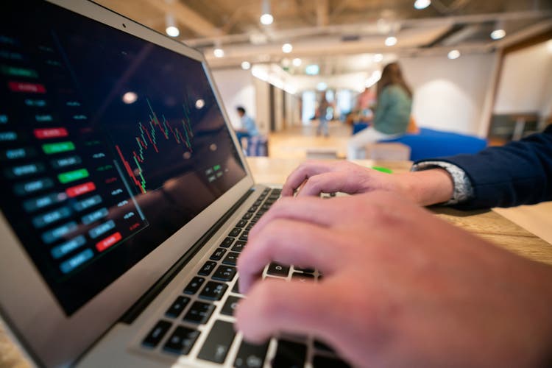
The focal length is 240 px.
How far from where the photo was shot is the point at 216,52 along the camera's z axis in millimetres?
5523

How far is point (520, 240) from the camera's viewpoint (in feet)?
1.42

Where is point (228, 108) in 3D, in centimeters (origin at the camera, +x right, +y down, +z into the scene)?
(-158, -251, 788)

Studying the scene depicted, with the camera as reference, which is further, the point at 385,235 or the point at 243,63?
the point at 243,63

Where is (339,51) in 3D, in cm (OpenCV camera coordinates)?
(158, -328, 587)

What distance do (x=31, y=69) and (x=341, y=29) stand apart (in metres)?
5.71

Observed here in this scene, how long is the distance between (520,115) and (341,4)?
5.64 meters

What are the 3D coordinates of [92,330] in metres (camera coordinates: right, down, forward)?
(-0.17, 0.14, 0.22)

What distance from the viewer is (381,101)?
278 centimetres

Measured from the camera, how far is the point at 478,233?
45 cm

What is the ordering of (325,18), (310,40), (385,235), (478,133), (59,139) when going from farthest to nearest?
(478,133)
(310,40)
(325,18)
(59,139)
(385,235)

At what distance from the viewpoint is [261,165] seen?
1067 mm

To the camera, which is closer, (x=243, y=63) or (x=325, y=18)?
(x=325, y=18)

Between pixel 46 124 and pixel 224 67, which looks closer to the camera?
pixel 46 124

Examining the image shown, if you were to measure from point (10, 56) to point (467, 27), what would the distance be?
7344 millimetres

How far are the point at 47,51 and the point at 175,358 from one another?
36 cm

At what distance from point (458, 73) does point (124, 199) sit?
8564mm

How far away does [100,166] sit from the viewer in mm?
298

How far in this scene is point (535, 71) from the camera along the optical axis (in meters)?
6.01

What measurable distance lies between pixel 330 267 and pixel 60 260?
0.82 ft

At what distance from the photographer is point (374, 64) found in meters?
9.20

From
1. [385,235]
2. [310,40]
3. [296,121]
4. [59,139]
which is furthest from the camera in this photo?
[296,121]

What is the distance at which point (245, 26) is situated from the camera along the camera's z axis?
18.9 ft
